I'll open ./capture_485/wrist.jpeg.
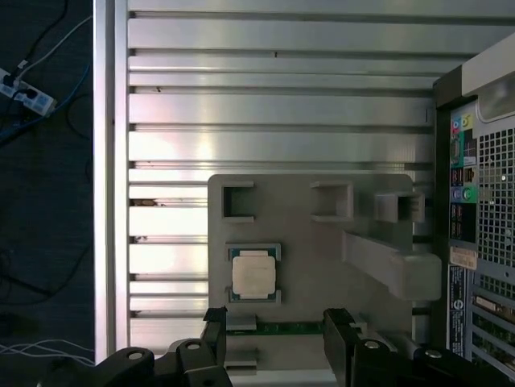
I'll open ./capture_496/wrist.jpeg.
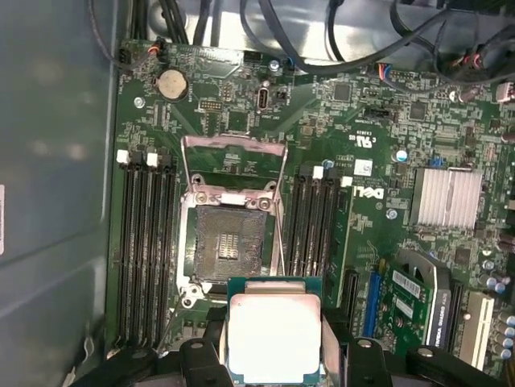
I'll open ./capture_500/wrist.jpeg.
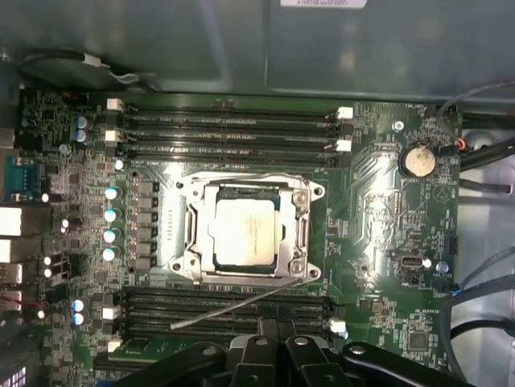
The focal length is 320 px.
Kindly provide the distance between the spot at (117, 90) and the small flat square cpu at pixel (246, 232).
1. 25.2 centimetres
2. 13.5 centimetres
2. 13.5 centimetres
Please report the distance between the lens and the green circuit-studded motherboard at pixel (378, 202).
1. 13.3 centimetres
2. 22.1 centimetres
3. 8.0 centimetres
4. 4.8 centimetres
2. 22.1 centimetres
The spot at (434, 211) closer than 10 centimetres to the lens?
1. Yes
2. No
2. No
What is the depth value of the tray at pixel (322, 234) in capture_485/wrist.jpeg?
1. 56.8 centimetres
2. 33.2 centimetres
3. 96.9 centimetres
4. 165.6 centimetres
2. 33.2 centimetres
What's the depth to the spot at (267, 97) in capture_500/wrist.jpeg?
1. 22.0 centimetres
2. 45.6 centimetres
1. 22.0 centimetres
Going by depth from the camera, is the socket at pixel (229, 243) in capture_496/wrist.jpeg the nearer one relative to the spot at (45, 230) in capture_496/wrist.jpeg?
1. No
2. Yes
1. No
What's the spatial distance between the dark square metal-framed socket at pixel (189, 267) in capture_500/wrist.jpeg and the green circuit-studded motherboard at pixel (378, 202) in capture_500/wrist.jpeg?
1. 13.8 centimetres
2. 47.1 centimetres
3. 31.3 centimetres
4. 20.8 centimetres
1. 13.8 centimetres
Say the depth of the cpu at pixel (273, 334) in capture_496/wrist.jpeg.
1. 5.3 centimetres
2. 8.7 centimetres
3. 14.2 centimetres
3. 14.2 centimetres
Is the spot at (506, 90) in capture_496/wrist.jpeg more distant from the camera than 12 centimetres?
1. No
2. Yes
2. Yes
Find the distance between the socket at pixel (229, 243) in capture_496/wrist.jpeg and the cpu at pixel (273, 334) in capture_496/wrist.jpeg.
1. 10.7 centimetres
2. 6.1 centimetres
1. 10.7 centimetres
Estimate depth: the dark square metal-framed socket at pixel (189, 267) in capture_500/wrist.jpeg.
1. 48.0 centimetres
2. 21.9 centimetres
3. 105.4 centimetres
2. 21.9 centimetres
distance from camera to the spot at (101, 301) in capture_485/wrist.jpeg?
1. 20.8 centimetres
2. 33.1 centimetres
2. 33.1 centimetres
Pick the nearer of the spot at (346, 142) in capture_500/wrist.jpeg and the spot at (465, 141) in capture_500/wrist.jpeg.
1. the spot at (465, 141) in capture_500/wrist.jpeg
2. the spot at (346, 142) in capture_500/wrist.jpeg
2. the spot at (346, 142) in capture_500/wrist.jpeg
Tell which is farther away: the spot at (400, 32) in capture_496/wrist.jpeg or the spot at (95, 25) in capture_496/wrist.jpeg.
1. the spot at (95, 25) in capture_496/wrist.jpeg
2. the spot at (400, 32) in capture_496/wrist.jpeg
2. the spot at (400, 32) in capture_496/wrist.jpeg
